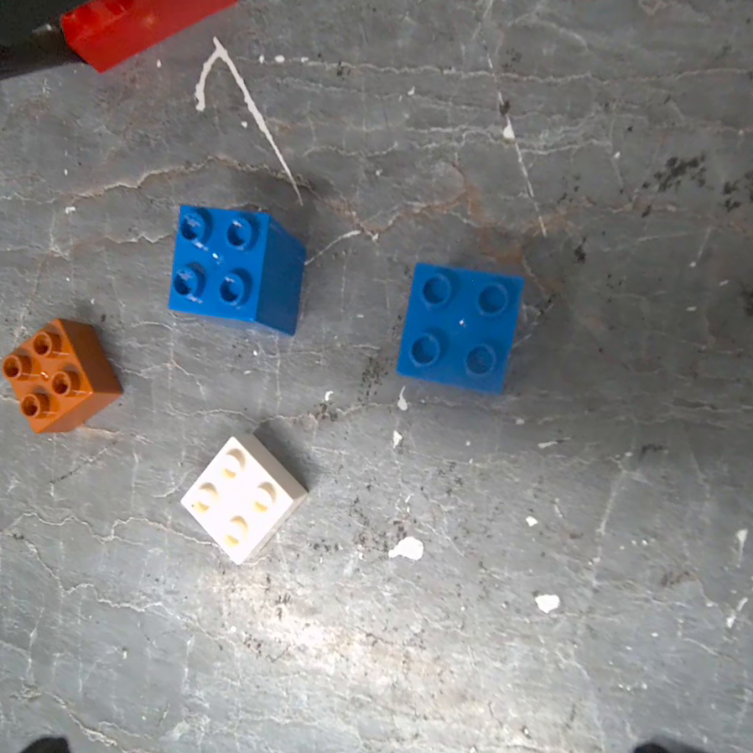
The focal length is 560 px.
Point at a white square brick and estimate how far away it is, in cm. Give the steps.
Pixel: (242, 499)
Edges: (207, 531), (279, 462)
Apparent size = sqrt((279 - 207)**2 + (531 - 462)**2) = 100 px
Actual size ~ 3.5 cm
Depth = focal length * actual size / apparent size = 560 * 3.5 / 100 = 19.6 cm
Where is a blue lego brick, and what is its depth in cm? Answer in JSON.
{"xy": [236, 254], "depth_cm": 17.8}
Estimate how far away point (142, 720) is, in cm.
23.8
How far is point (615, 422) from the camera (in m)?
0.191
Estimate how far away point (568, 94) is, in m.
0.188
